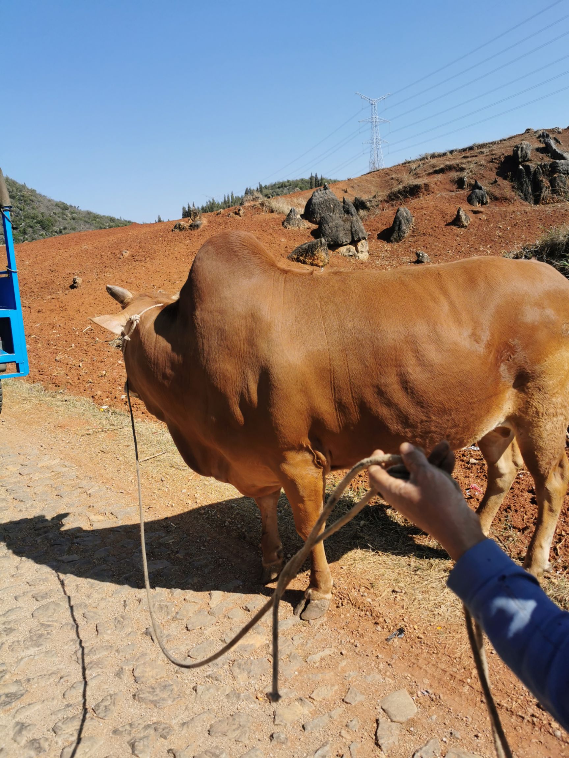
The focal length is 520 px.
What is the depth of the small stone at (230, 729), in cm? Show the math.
Opposite edges: (209, 727), (250, 727)
True size ≈ 22.4 cm
Apparent size = 250 - 209 = 41 px
Depth = focal length · true size / apparent size = 520 · 22.4 / 41 = 284.1 cm
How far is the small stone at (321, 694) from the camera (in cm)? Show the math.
Opposite edges: (309, 697), (337, 688)
True size ≈ 17.0 cm
Apparent size = √((337 - 309)² + (697 - 688)²) = 29 px
Depth = focal length · true size / apparent size = 520 · 17.0 / 29 = 304.8 cm
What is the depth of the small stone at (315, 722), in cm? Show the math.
Opposite edges: (303, 730), (330, 717)
True size ≈ 16.1 cm
Apparent size = √((330 - 303)² + (730 - 717)²) = 30 px
Depth = focal length · true size / apparent size = 520 · 16.1 / 30 = 279.1 cm
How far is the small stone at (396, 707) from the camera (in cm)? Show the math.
Opposite edges: (389, 693), (407, 719)
True size ≈ 18.0 cm
Apparent size = √((407 - 389)² + (719 - 693)²) = 32 px
Depth = focal length · true size / apparent size = 520 · 18.0 / 32 = 292.5 cm
